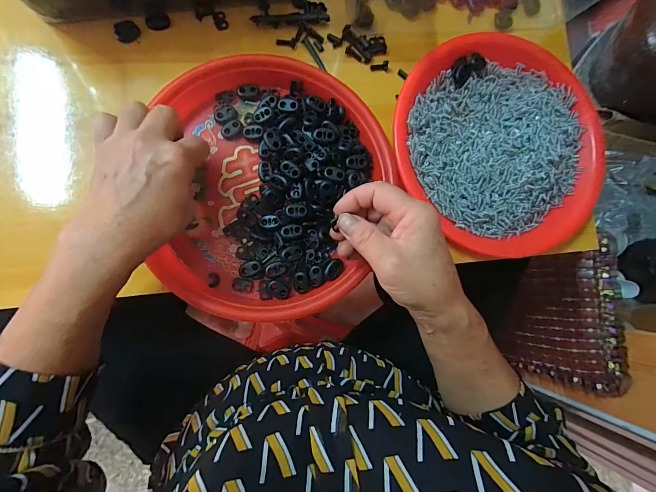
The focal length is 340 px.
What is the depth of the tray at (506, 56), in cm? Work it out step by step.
Endpoints: (499, 32), (499, 258)
Real size ≈ 22.8 cm
Apparent size = 258 - 32 = 226 px
Distance from the camera = focal length * real size / apparent size = 340 * 22.8 / 226 = 34.3 cm
